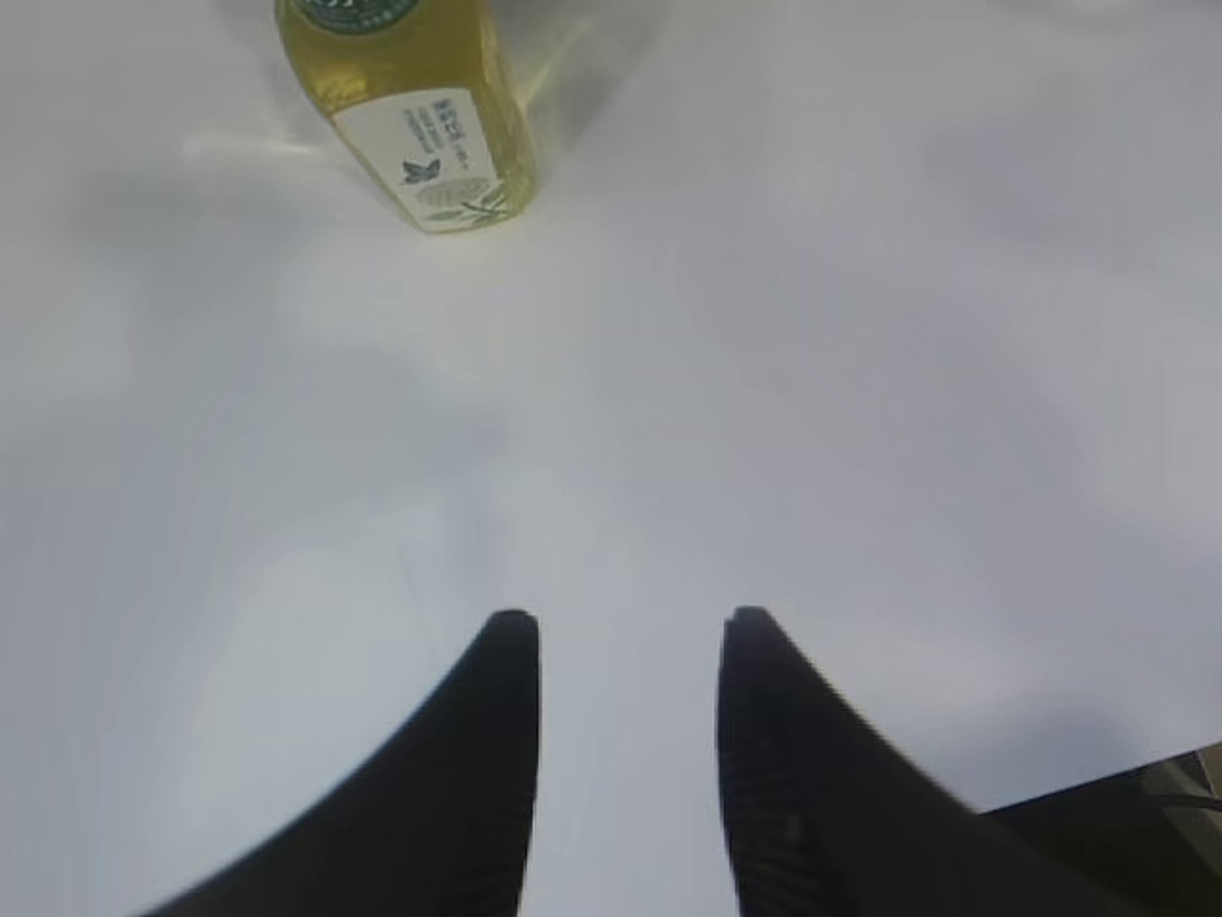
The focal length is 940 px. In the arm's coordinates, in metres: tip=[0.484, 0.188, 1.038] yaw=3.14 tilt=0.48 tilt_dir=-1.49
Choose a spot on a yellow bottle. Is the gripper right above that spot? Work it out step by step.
Yellow bottle: at (405, 75)
Going straight down, the gripper lands at: (646, 580)
Error right in the picture ≈ -0.072 m
Error up in the picture ≈ 0.155 m
Picture right, in the arm's axes = (cos(yaw), sin(yaw)) = (cos(3.14), sin(3.14)) = (-1.000, 0.002)
Picture up, in the arm's axes = (-sin(yaw), cos(yaw)) = (-0.002, -1.000)
Move = error right × picture right + error up × picture up = -0.072 × (-1.000, 0.002) + 0.155 × (-0.002, -1.000) = (0.072, -0.155) m
New position = tip + move = (0.484, 0.188) + (0.072, -0.155) = (0.556, 0.033) m
Length of the move = √(0.072² + (-0.155)²) = 0.171 m
Lined up (within 0.02 m)? 0.171 ≥ 0.02, so no
